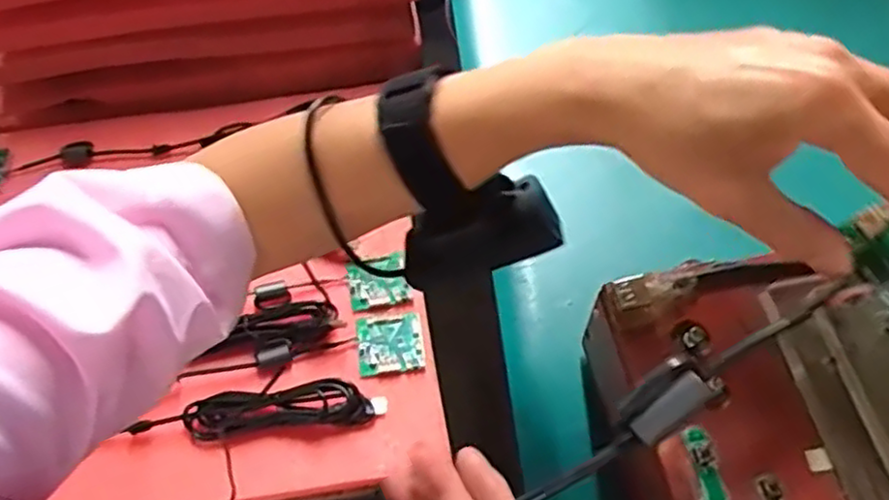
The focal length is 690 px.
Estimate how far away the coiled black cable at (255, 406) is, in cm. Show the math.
Endpoints: (127, 428), (387, 399)
Physical span ≈ 22.9 cm
Span in the image = √((387 - 127)² + (428 - 399)²) = 262 px
Depth = focal length · physical span / span in the image = 690 · 22.9 / 262 = 60.3 cm
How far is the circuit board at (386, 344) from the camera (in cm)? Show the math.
Endpoints: (357, 348), (423, 340)
Physical span ≈ 6.2 cm
Span in the image = √((423 - 357)² + (348 - 340)²) = 66 px
Depth = focal length · physical span / span in the image = 690 · 6.2 / 66 = 64.8 cm
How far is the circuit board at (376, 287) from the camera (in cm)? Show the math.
Endpoints: (351, 305), (412, 289)
Physical span ≈ 6.2 cm
Span in the image = √((412 - 351)² + (305 - 289)²) = 63 px
Depth = focal length · physical span / span in the image = 690 · 6.2 / 63 = 67.9 cm
